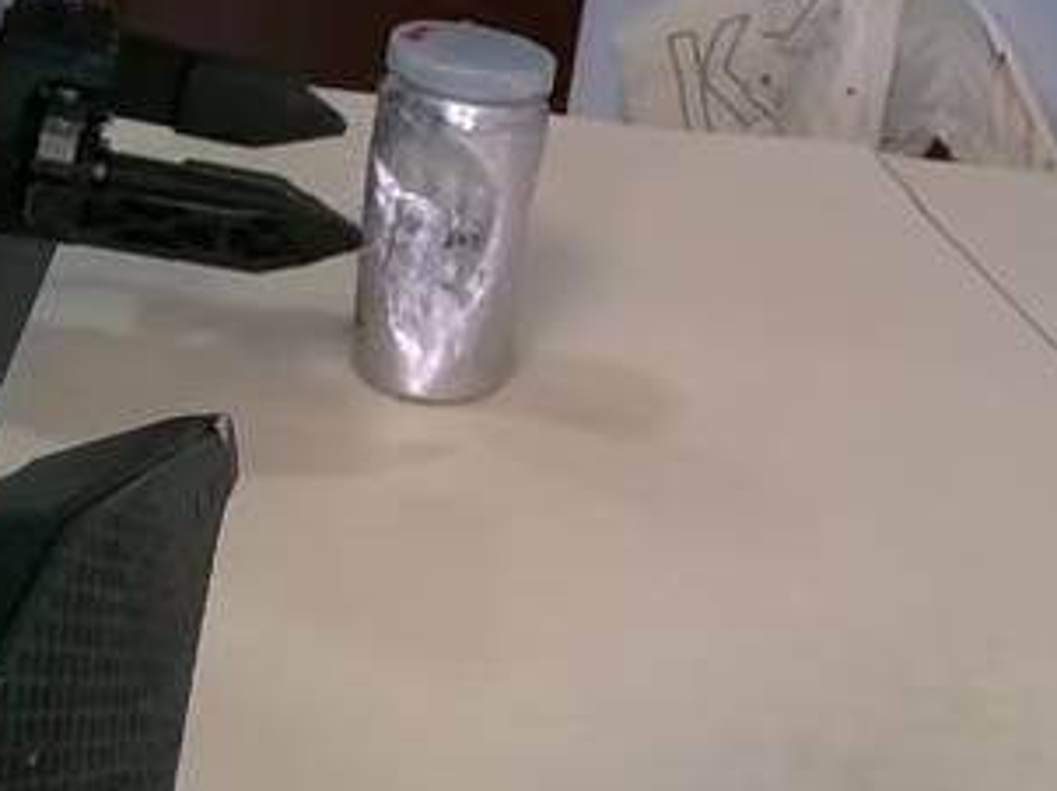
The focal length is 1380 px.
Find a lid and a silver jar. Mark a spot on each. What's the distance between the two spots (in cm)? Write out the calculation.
Lid: at (456, 61), depth ≈ 39.4 cm
Silver jar: at (456, 155), depth ≈ 39.7 cm
Difference across the image ≈ 2.7 cm
Depth difference = 39.7 - 39.4 = 0.3 cm
Distance = √(difference across the image² + depth difference²) = √(2.7² + 0.3²) = 2.7 cm
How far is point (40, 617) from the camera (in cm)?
6.9
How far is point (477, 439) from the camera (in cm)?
42.3
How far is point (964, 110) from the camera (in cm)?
133.4
